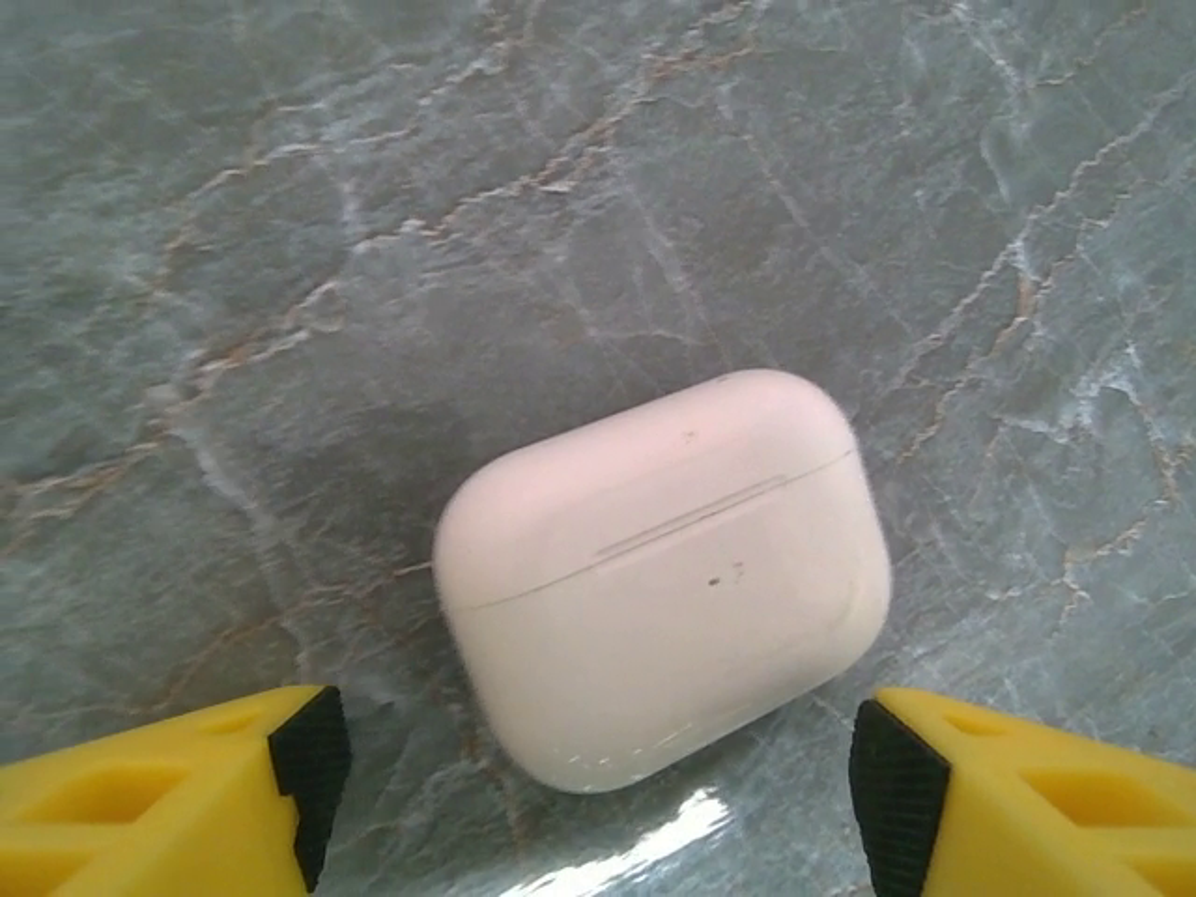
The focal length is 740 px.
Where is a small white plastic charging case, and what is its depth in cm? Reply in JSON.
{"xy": [666, 569], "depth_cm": 8.7}
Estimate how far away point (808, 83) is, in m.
0.121
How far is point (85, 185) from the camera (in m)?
0.090
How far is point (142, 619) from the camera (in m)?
0.090
